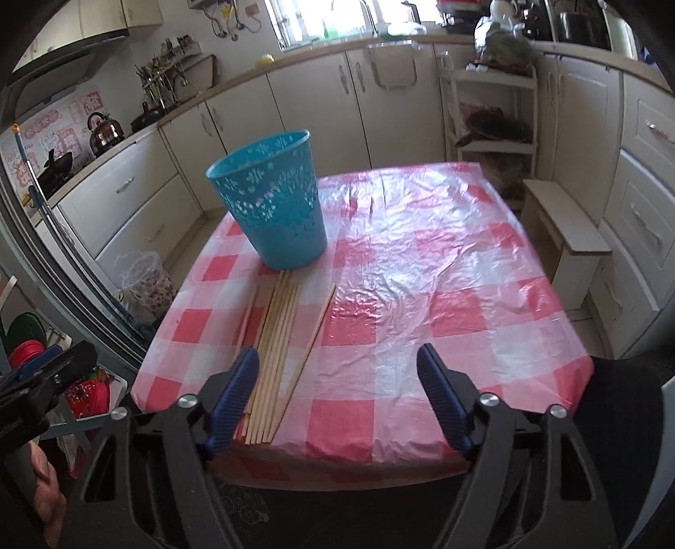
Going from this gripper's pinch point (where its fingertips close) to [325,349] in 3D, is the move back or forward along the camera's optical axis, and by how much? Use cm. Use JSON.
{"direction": "forward", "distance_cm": 10.6}

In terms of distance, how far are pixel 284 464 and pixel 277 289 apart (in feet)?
0.651

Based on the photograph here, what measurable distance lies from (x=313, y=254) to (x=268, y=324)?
0.108m

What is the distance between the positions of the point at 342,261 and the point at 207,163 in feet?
4.462

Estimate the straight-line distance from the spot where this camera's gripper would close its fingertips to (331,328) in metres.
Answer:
0.122

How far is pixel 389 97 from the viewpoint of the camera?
0.895 m

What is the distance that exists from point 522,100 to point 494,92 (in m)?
0.134

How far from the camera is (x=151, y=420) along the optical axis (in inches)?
2.47

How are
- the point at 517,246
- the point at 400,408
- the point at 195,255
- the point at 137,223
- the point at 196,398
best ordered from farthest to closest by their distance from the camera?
the point at 195,255 → the point at 137,223 → the point at 517,246 → the point at 400,408 → the point at 196,398

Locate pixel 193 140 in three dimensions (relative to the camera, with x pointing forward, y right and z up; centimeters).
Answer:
(112.4, -80.5, 79.5)

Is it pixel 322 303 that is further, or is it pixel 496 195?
pixel 496 195

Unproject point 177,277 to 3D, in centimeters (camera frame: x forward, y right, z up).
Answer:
(120.8, -86.3, 2.9)

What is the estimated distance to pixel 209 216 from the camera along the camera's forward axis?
1.532 metres

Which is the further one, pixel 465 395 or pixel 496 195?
pixel 496 195

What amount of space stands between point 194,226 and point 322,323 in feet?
5.089

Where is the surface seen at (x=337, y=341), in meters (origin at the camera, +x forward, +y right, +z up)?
(0.238, 0.000, -0.055)

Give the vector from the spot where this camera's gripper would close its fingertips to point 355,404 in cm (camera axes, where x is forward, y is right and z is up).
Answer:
(6.0, 1.3, -6.0)

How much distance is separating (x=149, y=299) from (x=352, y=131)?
115.4cm

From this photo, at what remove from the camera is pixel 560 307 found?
18.1cm

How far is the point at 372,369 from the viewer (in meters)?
0.208

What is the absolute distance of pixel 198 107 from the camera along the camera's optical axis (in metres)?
0.979

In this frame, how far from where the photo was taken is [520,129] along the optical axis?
0.714 m

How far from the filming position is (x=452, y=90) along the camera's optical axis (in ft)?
2.376

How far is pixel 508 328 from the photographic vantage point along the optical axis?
0.193 metres

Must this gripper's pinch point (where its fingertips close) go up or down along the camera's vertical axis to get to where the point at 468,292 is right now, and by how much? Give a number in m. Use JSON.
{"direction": "up", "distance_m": 0.027}

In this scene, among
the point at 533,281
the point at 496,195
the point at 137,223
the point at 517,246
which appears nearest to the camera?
the point at 533,281

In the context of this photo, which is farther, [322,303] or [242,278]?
[242,278]
